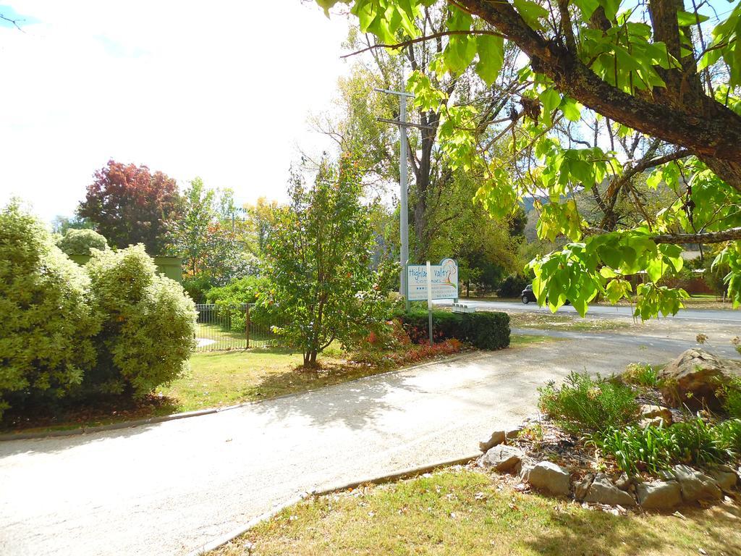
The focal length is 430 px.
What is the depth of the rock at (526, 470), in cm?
429.3
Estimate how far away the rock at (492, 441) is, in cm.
497.7
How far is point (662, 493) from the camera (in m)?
3.656
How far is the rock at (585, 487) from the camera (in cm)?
385.5
